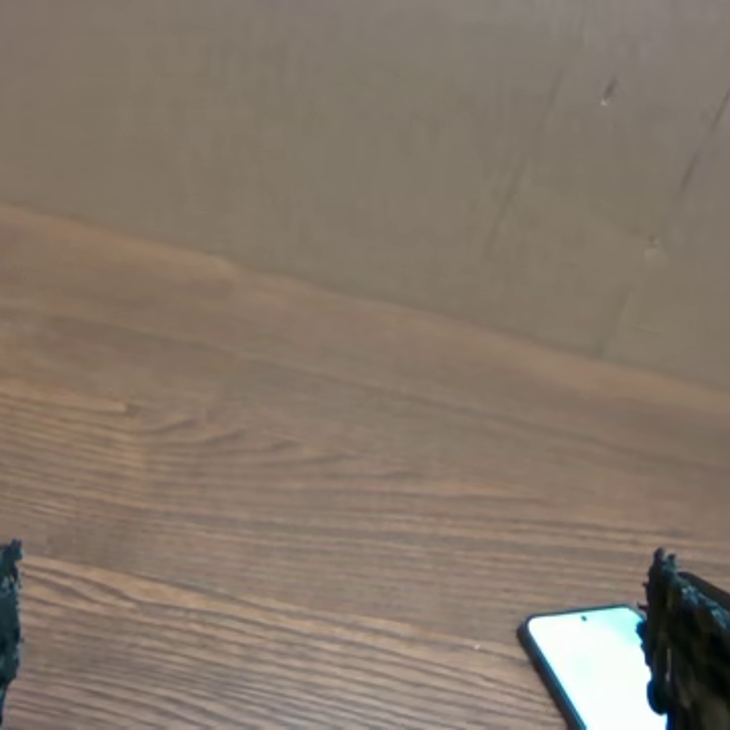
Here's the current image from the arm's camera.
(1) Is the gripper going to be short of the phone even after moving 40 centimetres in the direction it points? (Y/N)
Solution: N
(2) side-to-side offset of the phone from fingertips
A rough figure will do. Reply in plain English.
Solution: The left/right displacement of the phone relative to the tool tip is 12 centimetres to the right.
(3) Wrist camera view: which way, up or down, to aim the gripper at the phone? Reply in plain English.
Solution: Per the wrist feed, pointing the jaws at the phone needs a move down.
